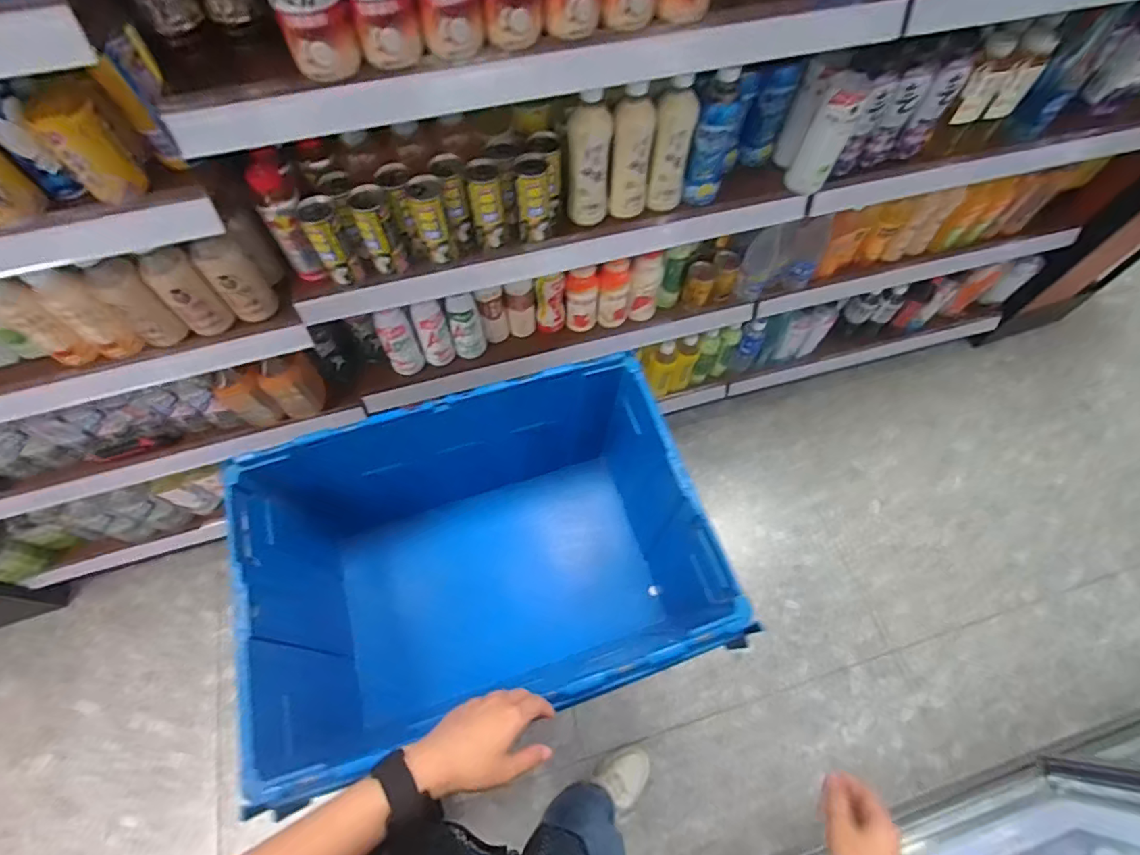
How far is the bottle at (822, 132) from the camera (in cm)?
85.2
